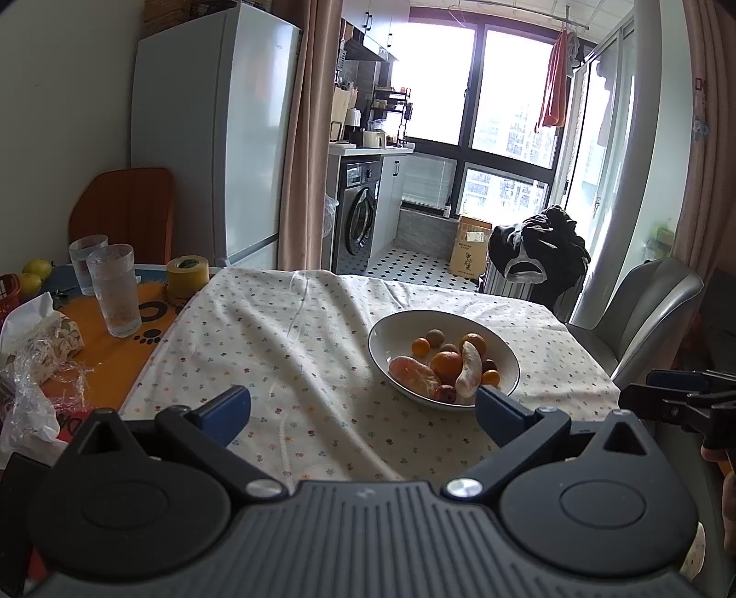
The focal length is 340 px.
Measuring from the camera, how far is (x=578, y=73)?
1567mm

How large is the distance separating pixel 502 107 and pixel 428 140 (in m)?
0.726

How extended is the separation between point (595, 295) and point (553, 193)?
153.1 cm

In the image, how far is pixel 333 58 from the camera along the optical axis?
1.122 metres

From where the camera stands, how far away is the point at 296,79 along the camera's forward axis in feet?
3.515

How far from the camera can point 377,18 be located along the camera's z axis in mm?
1671

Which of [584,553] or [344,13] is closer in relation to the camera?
[584,553]

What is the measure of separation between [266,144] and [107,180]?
2.021 feet

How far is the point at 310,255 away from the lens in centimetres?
151.4

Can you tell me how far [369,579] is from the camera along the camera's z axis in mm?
38

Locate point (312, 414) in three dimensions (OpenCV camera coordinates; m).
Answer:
(-0.056, 0.118, 0.359)

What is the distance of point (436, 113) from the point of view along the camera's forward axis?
2.583 metres

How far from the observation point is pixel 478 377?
40.9 cm

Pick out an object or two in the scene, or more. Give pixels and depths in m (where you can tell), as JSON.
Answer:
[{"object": "flowered tablecloth", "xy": [285, 341], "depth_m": 0.458}, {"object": "yellow tape roll", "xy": [186, 277], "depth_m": 0.532}, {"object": "tissue pack", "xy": [42, 331]}, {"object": "grey chair", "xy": [644, 312], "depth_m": 0.969}, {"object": "white bowl", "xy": [390, 331], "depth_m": 0.483}]

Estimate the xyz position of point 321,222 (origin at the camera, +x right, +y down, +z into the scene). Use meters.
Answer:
(-0.187, -0.372, 1.476)

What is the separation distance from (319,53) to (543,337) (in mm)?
1264

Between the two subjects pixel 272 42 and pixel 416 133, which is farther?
pixel 416 133
